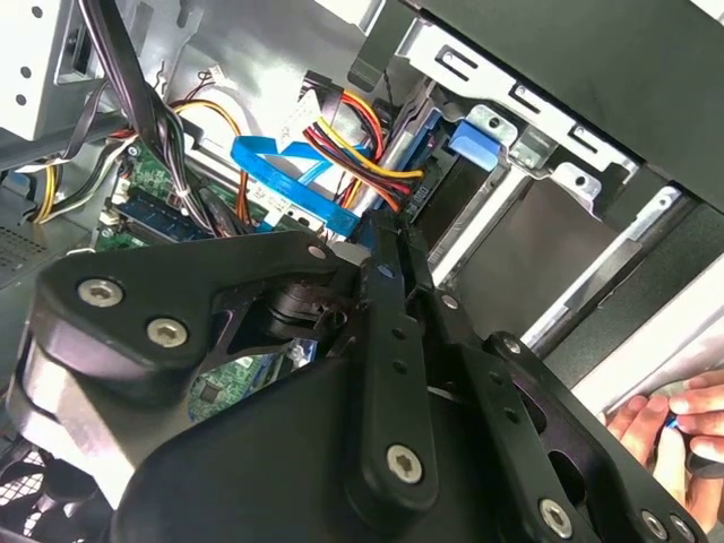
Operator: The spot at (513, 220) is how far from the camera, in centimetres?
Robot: 28.9 cm
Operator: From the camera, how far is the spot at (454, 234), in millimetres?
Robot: 168 mm
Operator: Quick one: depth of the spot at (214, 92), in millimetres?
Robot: 297 mm
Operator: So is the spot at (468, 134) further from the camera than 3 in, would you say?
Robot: Yes
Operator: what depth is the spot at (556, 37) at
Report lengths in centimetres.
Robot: 12.0 cm
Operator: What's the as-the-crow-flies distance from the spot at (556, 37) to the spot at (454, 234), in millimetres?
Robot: 72 mm
